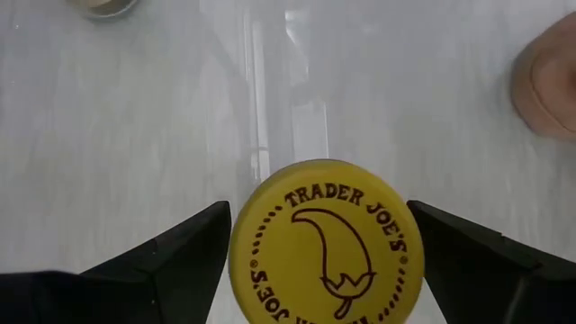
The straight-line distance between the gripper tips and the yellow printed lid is 1.6 in.
